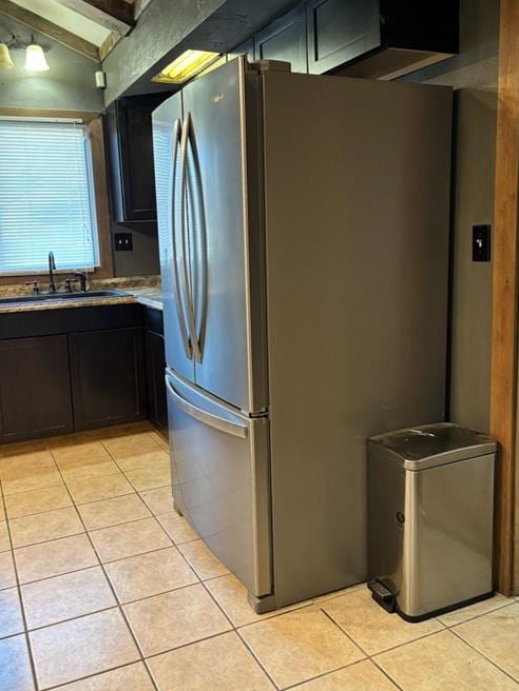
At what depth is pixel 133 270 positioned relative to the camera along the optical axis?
4394 mm

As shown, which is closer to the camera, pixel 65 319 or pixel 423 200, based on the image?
pixel 423 200

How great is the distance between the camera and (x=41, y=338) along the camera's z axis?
3546mm

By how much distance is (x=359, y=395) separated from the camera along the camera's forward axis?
6.71ft

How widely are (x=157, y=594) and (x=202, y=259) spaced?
3.97 ft

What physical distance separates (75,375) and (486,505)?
2.55 meters

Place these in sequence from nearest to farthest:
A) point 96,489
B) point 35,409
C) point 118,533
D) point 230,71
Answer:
1. point 230,71
2. point 118,533
3. point 96,489
4. point 35,409

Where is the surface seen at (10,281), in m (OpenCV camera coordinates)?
(-1.71, -0.44, 4.00)

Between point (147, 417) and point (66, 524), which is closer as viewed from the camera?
point (66, 524)

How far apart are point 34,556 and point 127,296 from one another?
1806 millimetres

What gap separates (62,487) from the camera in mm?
3103

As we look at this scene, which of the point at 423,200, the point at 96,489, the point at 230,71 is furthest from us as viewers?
the point at 96,489

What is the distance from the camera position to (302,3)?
2.21m

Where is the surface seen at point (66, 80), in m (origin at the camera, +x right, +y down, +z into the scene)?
(-1.33, -1.83, 3.99)

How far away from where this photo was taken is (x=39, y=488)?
3092 mm

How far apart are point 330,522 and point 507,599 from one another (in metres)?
0.66

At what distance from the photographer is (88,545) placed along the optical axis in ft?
8.20

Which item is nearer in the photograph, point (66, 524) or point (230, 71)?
point (230, 71)

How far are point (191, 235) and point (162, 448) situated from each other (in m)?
1.83

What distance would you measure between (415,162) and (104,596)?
187cm

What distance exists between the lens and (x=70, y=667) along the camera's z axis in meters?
1.78

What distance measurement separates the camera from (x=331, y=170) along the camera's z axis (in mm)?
1871

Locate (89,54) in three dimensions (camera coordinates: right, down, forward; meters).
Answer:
(-1.18, -2.02, 4.01)
